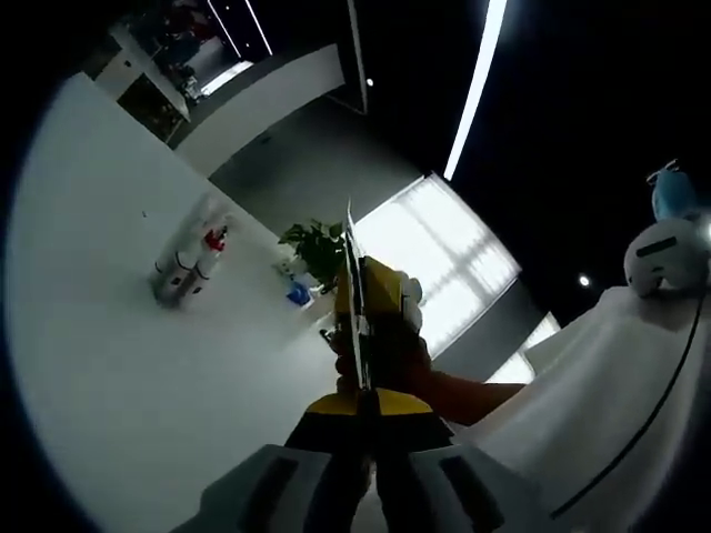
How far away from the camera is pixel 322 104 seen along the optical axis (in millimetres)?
2931

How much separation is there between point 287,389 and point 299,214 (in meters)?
2.549

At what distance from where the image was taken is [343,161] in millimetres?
2754

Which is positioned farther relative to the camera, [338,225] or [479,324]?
[479,324]

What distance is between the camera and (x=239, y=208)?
1146mm

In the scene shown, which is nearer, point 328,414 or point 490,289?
point 328,414

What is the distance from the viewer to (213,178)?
9.164 ft

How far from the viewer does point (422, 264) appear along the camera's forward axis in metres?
2.556

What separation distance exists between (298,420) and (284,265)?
2.641ft

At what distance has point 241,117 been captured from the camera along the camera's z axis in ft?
5.962

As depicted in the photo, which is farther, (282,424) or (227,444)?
(282,424)

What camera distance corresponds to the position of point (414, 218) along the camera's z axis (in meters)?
2.640

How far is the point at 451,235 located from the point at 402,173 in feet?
3.247

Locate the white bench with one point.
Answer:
(100, 366)

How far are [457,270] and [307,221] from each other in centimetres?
183.3

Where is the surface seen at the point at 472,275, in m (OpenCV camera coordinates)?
(1.222, -0.068, 2.505)

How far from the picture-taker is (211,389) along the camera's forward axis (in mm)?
257

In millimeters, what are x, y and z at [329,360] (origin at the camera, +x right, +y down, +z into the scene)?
(-132, 283, 808)
